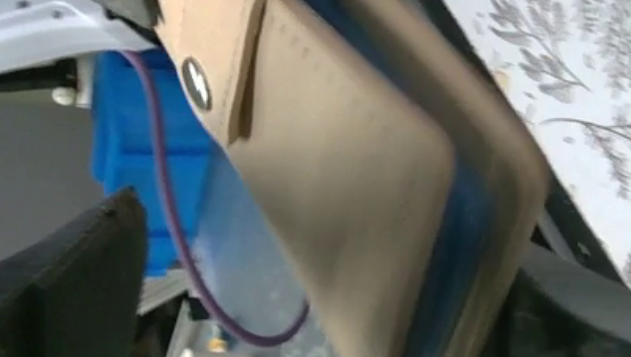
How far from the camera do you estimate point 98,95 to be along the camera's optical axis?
84.4cm

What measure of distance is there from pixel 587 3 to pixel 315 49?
222mm

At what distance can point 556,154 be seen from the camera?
11.62 inches

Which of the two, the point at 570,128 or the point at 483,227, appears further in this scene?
the point at 570,128

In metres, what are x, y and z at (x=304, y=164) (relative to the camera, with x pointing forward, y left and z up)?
(0.099, 0.002, 0.002)

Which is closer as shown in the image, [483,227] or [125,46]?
[483,227]

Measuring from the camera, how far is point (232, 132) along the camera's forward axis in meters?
0.11

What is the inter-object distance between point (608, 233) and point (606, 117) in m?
0.04

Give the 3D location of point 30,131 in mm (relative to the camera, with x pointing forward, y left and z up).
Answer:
(2643, 1131, 188)

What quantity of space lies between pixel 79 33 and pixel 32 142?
7.935ft

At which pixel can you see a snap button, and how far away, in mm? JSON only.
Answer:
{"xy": [195, 79], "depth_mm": 122}

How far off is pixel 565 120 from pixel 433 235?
0.750ft

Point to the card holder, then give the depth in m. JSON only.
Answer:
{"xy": [337, 134], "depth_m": 0.090}

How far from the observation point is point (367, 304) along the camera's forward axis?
0.301ft

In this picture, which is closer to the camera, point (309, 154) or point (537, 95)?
point (309, 154)

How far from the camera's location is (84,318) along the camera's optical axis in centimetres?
10.5

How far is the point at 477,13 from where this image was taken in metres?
0.34

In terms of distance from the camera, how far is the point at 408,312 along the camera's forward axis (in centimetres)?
8.6

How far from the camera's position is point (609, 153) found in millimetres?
269
